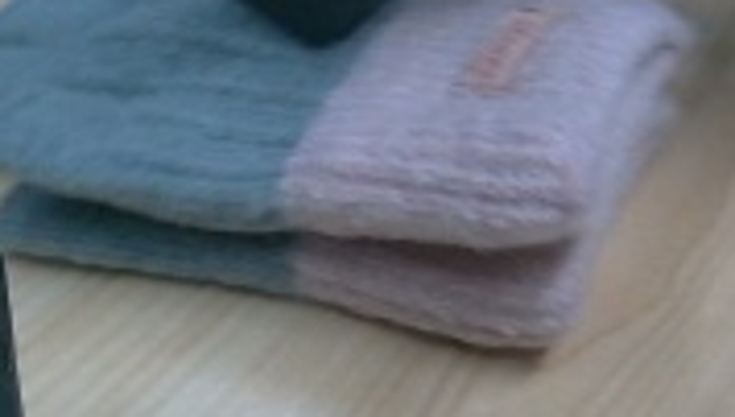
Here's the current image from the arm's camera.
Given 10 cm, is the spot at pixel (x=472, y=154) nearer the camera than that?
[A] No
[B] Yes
[A]
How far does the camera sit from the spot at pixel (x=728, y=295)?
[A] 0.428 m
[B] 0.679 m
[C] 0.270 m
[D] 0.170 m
[D]
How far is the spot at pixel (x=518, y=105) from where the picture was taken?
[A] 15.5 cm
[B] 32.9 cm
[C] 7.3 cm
[A]
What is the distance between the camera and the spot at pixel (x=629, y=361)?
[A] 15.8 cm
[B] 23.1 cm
[A]
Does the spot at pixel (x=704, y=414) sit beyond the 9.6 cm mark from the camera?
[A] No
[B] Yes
[B]
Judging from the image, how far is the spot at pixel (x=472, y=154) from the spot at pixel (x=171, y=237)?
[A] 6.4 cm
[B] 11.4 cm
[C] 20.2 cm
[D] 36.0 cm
[A]
